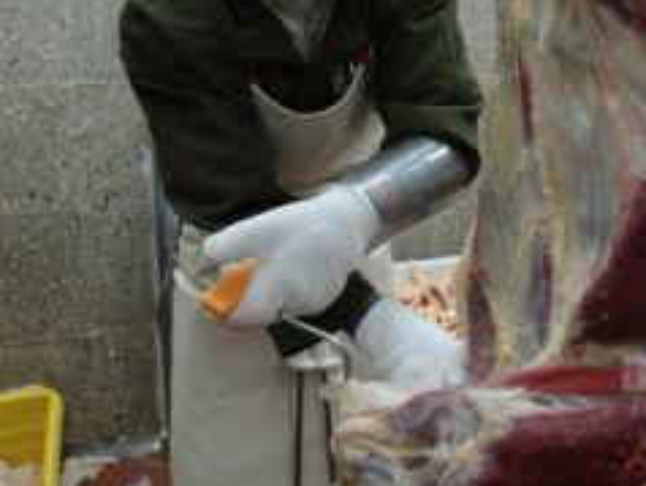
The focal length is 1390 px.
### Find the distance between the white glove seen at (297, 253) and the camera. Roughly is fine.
165 centimeters from the camera.

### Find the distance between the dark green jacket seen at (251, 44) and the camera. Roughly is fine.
182 centimeters from the camera.

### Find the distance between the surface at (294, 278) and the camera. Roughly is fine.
165 centimeters from the camera.

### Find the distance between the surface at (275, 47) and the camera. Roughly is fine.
184 centimeters from the camera.

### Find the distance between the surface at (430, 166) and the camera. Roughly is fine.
182 centimeters from the camera.

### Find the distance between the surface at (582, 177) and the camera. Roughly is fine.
106 centimeters from the camera.

